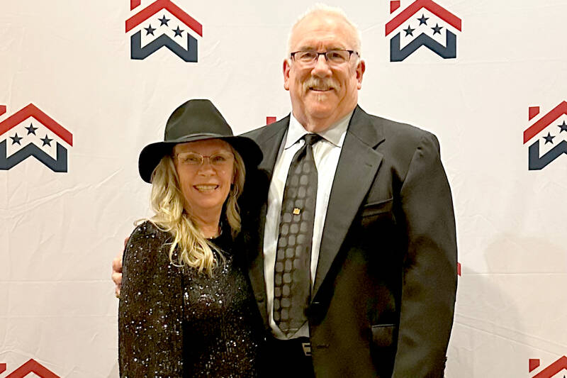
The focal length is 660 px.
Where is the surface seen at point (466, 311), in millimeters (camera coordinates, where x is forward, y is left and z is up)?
(2023, -557, -374)

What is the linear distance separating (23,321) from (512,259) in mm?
1494

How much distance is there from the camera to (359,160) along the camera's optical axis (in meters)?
1.54

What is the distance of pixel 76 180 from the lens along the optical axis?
6.63 ft

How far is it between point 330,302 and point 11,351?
1.09 metres

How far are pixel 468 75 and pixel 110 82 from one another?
1088mm

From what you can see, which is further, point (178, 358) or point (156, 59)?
point (156, 59)

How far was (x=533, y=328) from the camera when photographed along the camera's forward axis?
202 cm

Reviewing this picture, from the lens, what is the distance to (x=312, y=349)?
1.50 meters

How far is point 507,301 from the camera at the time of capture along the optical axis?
2.02 meters

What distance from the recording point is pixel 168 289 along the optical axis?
1.42 metres

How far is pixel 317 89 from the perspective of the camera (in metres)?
1.59

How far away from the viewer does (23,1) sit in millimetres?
2006

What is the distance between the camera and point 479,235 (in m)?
2.02

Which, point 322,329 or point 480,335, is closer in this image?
point 322,329

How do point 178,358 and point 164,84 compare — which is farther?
point 164,84

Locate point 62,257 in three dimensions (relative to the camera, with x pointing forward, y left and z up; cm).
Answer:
(202, 67, -21)

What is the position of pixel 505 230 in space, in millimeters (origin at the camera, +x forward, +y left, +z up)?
(2008, -673, -124)

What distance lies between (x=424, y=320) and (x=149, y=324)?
1.94 feet

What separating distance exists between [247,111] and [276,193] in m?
0.50

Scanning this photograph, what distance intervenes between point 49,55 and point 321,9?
888 mm
